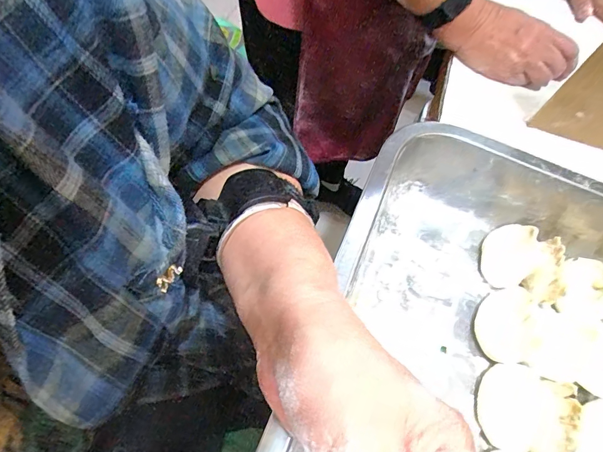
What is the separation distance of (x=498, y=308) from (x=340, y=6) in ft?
1.422

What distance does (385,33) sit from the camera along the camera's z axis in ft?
1.796

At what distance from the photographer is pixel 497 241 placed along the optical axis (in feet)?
1.084

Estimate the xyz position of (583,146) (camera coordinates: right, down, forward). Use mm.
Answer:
(306, -86, 436)

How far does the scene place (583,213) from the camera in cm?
31.3

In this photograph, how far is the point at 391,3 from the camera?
47.2cm

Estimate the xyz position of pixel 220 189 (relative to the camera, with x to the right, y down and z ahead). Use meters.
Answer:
(-0.052, -0.024, 0.258)

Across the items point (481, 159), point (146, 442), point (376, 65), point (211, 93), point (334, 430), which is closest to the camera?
point (334, 430)

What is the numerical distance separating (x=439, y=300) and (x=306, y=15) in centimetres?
46.9

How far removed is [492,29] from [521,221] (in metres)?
0.238

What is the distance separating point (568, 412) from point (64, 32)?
342mm

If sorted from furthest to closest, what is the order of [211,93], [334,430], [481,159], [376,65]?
1. [376,65]
2. [481,159]
3. [211,93]
4. [334,430]

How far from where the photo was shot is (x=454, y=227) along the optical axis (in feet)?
1.116

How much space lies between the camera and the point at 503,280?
1.028 ft

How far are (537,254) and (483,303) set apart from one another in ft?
0.185

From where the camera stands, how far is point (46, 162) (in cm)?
13.6

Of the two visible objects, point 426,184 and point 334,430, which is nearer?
point 334,430

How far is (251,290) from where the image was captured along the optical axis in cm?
19.9

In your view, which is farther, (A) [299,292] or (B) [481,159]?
(B) [481,159]

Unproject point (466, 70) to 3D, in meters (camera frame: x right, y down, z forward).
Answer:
(0.203, -0.191, 0.495)

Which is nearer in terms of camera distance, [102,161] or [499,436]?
[102,161]

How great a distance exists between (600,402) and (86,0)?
374 millimetres

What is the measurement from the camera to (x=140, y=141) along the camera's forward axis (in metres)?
0.182
